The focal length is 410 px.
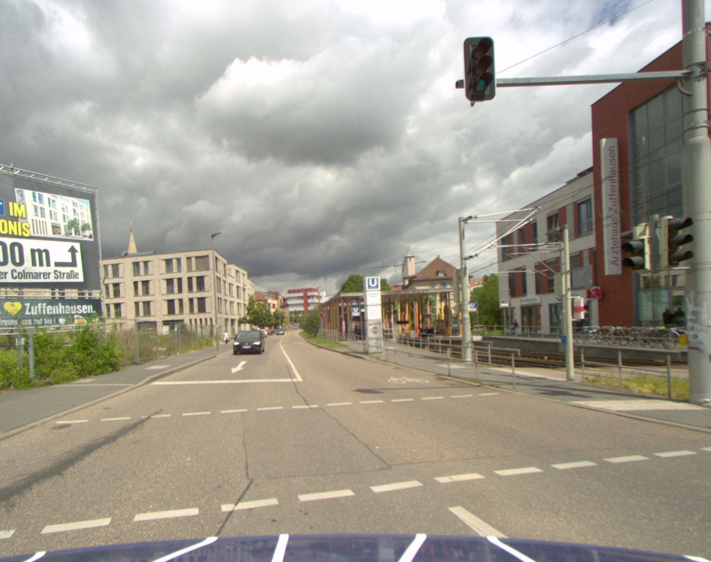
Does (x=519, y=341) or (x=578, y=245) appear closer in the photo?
(x=519, y=341)

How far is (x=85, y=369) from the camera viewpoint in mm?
11564

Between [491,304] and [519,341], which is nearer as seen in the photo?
[519,341]

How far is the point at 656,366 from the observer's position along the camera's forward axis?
16.8 metres

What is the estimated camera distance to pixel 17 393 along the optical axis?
9027mm

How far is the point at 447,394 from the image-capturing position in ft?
33.3

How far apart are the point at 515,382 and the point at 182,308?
59796 millimetres

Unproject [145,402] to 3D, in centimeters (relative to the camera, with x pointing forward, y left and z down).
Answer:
(852, 494, 282)

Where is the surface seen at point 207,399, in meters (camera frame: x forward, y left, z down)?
(9.07, 3.59, 2.83)

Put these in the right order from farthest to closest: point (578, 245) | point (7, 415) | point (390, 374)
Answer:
point (578, 245) → point (390, 374) → point (7, 415)

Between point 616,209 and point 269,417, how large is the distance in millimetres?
30136

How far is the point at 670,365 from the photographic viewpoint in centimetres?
873

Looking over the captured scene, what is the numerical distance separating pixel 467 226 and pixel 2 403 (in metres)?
17.3

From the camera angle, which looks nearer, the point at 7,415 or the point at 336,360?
the point at 7,415

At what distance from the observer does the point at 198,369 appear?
15524 mm

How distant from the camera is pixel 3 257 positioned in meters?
12.3

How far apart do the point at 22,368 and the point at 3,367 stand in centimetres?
43

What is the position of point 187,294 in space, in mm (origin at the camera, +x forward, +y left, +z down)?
(62015, 27325, 1989)

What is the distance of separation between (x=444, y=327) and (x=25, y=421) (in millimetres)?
47634

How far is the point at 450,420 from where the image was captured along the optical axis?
7290 mm

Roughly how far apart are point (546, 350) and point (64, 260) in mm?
27335

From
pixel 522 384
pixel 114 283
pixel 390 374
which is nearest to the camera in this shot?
pixel 522 384

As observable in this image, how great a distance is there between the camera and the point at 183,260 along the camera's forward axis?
62593 millimetres
